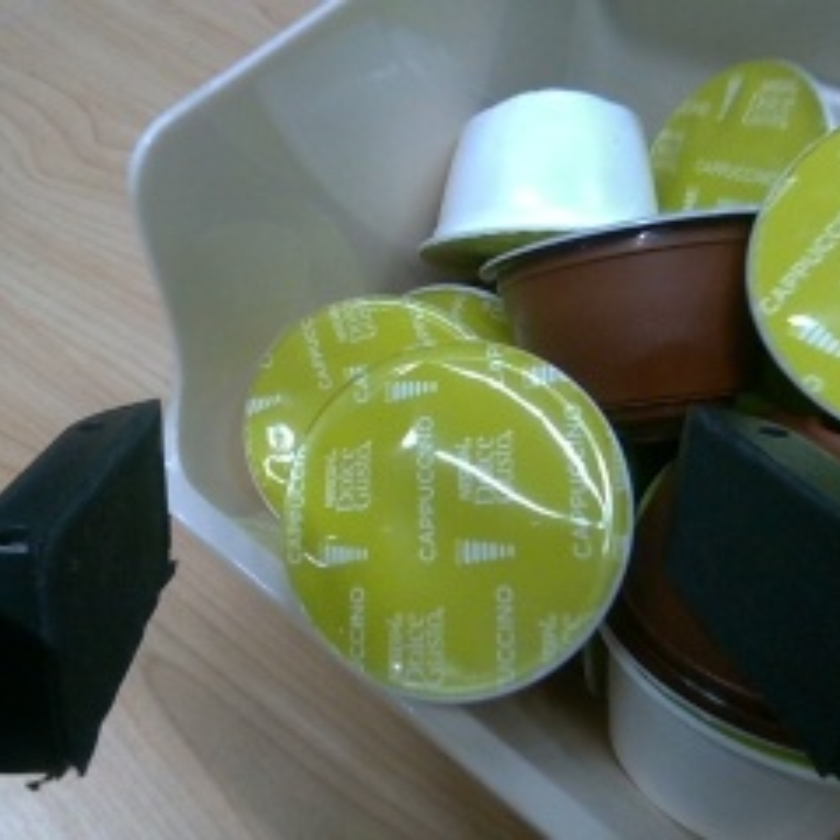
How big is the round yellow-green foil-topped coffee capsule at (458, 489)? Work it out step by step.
Real size ≈ 5.3 cm
Endpoints: (458, 344), (458, 698)
Size in pixels = 698 - 344 = 354 px
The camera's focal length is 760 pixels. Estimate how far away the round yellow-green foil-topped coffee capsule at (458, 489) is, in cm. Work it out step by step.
Distance from the camera = focal length · real size / size in pixels = 760 · 5.3 / 354 = 11.4 cm
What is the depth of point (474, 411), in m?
0.11
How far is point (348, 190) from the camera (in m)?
0.15
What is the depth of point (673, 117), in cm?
16.6
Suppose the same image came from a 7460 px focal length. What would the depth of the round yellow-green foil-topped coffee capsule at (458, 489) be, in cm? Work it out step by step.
Distance from the camera = focal length · real size / size in pixels = 7460 · 5.3 / 354 = 111.7 cm
